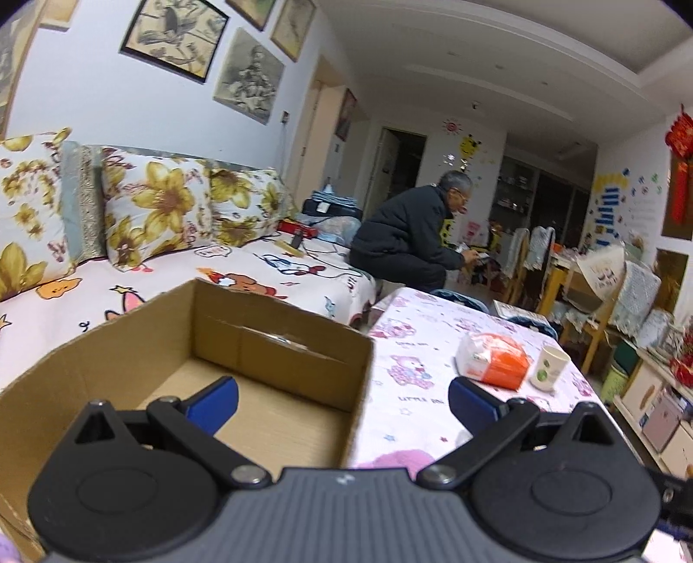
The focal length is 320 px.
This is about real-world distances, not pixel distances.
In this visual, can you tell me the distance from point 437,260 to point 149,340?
1204mm

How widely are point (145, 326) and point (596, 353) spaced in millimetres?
2001

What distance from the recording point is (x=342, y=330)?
267mm

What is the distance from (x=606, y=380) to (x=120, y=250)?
2.11 metres

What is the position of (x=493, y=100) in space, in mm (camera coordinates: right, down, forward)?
(1372, -1884, 2331)

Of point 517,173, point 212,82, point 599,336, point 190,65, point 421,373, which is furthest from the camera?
point 517,173

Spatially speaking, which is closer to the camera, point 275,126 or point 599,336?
point 599,336

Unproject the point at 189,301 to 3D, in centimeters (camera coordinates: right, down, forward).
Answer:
(-14.3, -0.3, 27.6)

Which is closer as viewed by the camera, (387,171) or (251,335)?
(251,335)

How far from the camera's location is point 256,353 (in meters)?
0.29

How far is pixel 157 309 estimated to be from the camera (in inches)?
8.94

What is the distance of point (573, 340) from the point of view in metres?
1.62

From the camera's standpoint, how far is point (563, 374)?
1.818 ft

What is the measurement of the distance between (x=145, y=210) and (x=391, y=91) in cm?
313.2

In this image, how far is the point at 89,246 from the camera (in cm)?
64.5

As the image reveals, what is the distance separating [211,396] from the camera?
108 millimetres

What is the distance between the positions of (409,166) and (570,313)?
9.576ft

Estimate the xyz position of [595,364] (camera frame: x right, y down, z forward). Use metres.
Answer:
(1.490, 0.360, 1.483)

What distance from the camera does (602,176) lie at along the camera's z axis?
6.614ft

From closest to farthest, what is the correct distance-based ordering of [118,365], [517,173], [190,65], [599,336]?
[118,365] → [190,65] → [599,336] → [517,173]

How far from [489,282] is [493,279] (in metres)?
0.05

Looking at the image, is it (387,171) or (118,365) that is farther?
(387,171)

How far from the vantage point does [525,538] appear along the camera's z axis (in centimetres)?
3.7
